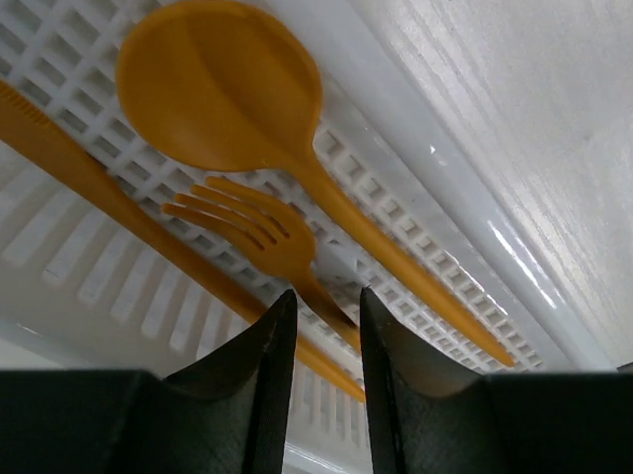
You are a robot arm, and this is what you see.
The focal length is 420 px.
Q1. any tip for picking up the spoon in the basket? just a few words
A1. grip it by the handle

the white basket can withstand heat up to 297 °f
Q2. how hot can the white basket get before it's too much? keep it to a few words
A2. up to 297 °f

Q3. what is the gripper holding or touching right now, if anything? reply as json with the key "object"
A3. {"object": "fork"}

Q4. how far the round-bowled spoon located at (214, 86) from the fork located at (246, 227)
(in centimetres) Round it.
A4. The distance is about 4 cm.

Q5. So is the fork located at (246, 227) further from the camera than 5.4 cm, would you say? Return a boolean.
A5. True

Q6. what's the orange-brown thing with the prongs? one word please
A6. fork

